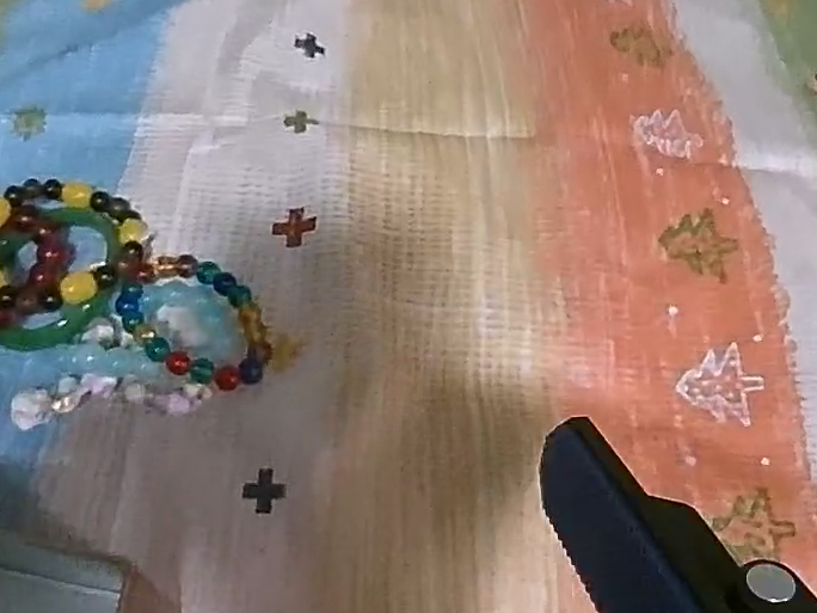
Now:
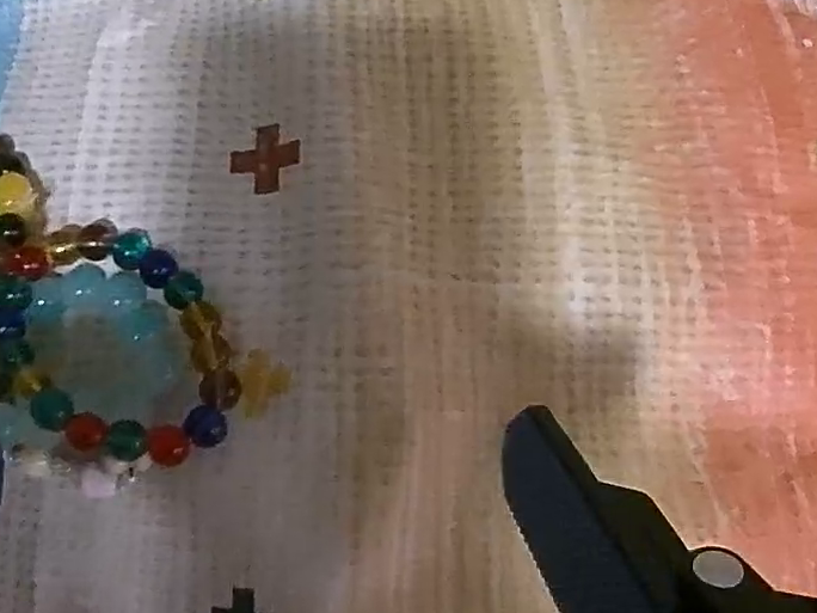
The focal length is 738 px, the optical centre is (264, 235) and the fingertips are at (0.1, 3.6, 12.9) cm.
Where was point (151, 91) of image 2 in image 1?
[223, 182]
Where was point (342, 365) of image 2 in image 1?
[336, 344]
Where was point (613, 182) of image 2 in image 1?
[509, 252]
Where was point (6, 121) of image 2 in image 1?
[125, 190]
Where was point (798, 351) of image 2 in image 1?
[635, 360]
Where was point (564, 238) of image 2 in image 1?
[475, 282]
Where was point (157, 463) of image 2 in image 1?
[218, 388]
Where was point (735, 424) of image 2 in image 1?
[587, 401]
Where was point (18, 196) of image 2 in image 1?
[137, 233]
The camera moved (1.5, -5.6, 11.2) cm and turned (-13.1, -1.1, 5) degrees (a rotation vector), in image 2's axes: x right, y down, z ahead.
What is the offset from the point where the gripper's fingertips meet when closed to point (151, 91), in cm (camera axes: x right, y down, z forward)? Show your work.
In image 1: (223, 182)
Lens distortion: small
Corrected for the turn = (223, 182) rotated by (13.1, 1.1, -5) degrees = (224, 10)
Parallax in y = 10 − 91 = -81 px
Pixels from centre = 10 − 235 = -225 px
Depth = (focal length × move down − pixels from centre × move ahead) ÷ parallax = (738 × (-5.6) − (-225) × 11.2) ÷ (-81) = (-4132.8 − (-2520)) ÷ (-81) = -1612.8 ÷ (-81) = 19.9 cm
Right of the camera = (x − centre x) × depth ÷ focal length = (151 − 264) × 19.9 ÷ 738 = -3.0 cm
Down from the camera = (y − centre y) × depth ÷ focal length = (91 − 235) × 19.9 ÷ 738 = -3.9 cm
Offset = (right, down, depth) − fingertips = (-3.0, -3.9, 19.9) − (0.1, 3.6, 12.9) = (-3.1, -7.5, 7.0) cm
Would the fingertips close on that exact spot? no
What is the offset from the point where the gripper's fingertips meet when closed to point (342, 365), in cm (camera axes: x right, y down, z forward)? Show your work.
In image 1: (336, 344)
Lens distortion: small
Corrected for the turn = (336, 344) rotated by (13.1, 1.1, -5) degrees = (352, 167)
Parallax in y = 167 − 365 = -198 px
Pixels from centre = 167 − 235 = -68 px
Depth = (focal length × move down − pixels from centre × move ahead) ÷ parallax = (738 × (-5.6) − (-68) × 11.2) ÷ (-198) = (-4132.8 − (-761.6)) ÷ (-198) = -3371.2 ÷ (-198) = 17.0 cm
Right of the camera = (x − centre x) × depth ÷ focal length = (342 − 264) × 17.0 ÷ 738 = 1.8 cm
Down from the camera = (y − centre y) × depth ÷ focal length = (365 − 235) × 17.0 ÷ 738 = 3.0 cm
Offset = (right, down, depth) − fingertips = (1.8, 3.0, 17.0) − (0.1, 3.6, 12.9) = (1.7, -0.6, 4.1) cm
Would the fingertips close on that exact spot? no
